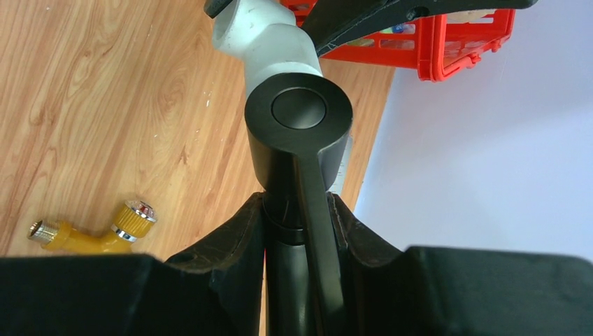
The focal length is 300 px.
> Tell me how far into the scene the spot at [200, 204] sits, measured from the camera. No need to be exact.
404mm
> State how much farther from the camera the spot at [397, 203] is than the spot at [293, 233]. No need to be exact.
618mm
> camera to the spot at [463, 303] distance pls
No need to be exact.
31mm
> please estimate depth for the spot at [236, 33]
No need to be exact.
134mm
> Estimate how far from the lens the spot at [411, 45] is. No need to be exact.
327mm
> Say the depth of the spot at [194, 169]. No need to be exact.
387mm
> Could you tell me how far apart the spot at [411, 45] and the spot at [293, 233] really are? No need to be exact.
298mm
